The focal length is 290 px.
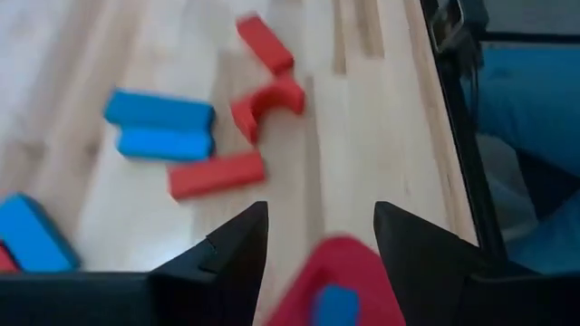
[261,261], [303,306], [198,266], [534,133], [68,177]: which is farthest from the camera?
[534,133]

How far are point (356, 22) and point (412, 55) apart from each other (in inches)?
2.92

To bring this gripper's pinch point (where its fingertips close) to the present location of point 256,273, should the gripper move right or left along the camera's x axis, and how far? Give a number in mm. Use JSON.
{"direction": "left", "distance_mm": 21}

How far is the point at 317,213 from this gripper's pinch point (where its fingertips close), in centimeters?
13.3

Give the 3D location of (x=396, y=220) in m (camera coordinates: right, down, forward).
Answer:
(0.031, 0.016, 0.086)

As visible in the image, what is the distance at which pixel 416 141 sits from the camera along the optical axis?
0.275 metres

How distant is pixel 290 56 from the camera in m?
0.286

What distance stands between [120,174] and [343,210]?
186 millimetres

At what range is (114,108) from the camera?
0.810 ft

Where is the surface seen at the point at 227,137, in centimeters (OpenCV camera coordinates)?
(-5.9, -2.5, 26.2)

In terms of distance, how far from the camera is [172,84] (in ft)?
0.915

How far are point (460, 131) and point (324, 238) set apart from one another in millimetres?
172

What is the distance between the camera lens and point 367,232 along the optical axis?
0.238 m

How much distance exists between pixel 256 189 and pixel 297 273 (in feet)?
0.241

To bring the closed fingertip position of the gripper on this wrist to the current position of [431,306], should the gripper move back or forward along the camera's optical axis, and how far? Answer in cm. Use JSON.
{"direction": "back", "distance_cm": 4.3}

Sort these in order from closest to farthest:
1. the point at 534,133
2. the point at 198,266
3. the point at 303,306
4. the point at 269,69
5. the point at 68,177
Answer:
the point at 198,266 < the point at 303,306 < the point at 68,177 < the point at 269,69 < the point at 534,133

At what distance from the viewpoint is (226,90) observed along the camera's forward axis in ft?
0.923

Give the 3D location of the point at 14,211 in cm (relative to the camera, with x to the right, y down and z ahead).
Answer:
(-19.8, 3.3, 20.6)

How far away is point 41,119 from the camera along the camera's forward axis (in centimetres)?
25.3

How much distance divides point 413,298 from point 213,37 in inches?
12.16

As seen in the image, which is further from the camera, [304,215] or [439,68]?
[439,68]

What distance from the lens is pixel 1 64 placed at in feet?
0.890

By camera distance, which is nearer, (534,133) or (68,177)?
(68,177)

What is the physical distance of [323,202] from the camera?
0.803ft

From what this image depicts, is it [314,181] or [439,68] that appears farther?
[439,68]

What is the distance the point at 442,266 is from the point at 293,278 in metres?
0.172

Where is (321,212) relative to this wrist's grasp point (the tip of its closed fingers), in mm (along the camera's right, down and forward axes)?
(13, 19, 131)
